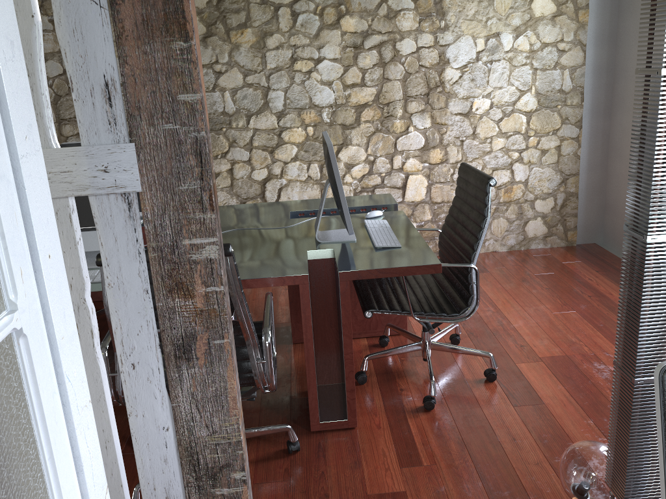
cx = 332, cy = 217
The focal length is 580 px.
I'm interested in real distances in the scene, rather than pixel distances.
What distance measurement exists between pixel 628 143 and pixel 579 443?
9.64ft

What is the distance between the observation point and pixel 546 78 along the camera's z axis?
4268 mm

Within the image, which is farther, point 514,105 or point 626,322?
point 514,105

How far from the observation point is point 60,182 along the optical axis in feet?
4.54

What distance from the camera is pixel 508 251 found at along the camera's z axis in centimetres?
459

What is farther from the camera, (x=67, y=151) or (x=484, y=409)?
(x=484, y=409)

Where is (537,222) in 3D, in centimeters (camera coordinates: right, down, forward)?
(162, 4, 455)

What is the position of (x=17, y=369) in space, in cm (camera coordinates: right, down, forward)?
(-54, 26, 99)

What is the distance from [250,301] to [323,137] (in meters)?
1.63

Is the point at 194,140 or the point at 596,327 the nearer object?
the point at 194,140

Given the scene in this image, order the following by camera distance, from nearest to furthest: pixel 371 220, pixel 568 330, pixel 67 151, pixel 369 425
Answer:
pixel 67 151
pixel 369 425
pixel 371 220
pixel 568 330

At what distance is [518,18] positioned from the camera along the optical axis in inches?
163

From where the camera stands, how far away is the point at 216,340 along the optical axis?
1.52m

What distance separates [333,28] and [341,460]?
2901mm

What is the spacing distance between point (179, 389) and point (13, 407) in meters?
0.61

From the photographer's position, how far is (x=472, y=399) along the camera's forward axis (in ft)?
8.77

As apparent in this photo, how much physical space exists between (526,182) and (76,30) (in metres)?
3.79

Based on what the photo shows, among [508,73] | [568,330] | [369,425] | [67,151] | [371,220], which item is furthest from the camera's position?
[508,73]

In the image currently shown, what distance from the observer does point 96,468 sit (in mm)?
1233

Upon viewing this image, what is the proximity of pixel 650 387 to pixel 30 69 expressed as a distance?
1740mm

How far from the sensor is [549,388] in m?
2.72

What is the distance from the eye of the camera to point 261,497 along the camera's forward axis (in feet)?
7.05

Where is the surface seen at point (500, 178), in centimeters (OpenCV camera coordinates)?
(129, -30, 444)
